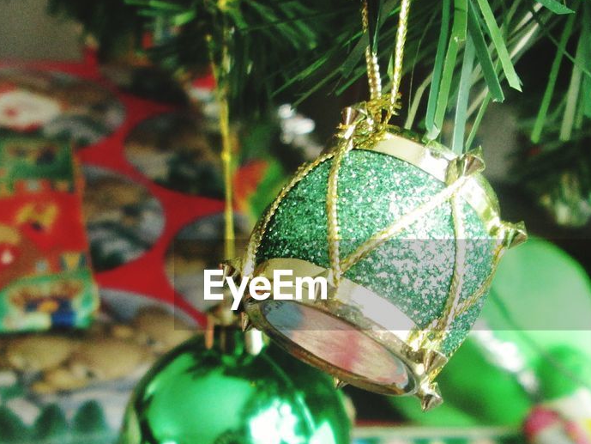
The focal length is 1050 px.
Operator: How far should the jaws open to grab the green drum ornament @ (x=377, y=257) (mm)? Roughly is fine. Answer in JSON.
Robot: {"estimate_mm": 45}
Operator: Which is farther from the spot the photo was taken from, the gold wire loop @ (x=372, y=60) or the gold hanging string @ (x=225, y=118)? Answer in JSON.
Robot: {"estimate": "gold hanging string"}
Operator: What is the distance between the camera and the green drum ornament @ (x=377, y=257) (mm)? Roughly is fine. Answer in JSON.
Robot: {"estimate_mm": 184}
